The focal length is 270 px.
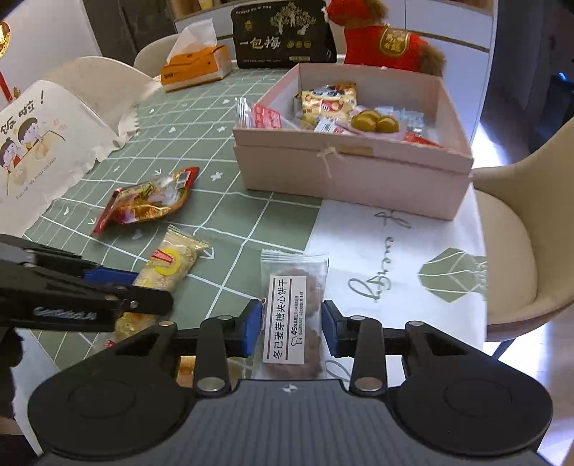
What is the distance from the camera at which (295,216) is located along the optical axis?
0.230m

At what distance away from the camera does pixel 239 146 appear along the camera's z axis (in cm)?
21.7

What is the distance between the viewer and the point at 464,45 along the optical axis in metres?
0.749

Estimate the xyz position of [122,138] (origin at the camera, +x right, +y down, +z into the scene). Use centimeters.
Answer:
(-30.3, -18.9, 38.7)

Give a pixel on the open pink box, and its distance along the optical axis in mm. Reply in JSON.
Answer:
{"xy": [359, 176], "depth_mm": 202}

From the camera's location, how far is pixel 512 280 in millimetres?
478

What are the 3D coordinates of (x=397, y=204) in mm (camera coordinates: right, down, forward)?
(90, -33, 211)

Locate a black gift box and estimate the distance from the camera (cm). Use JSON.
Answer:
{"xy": [283, 39], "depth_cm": 44.0}

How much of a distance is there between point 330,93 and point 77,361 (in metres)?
0.402

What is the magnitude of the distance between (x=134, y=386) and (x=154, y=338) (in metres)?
0.034

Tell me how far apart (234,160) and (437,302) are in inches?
9.84

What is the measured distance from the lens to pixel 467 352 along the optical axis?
6.2 cm

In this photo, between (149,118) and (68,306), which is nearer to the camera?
(68,306)

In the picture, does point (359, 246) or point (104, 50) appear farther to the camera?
point (104, 50)

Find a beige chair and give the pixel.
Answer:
(531, 229)

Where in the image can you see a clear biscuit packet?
(292, 315)

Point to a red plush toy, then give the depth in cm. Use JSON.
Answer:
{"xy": [387, 39], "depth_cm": 32.0}

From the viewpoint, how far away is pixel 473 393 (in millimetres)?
44

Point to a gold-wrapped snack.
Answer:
(108, 344)

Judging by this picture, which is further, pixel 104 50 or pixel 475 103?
pixel 104 50

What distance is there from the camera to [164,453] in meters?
0.033

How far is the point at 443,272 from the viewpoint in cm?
17.3

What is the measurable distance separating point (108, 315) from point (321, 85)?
13.98 inches
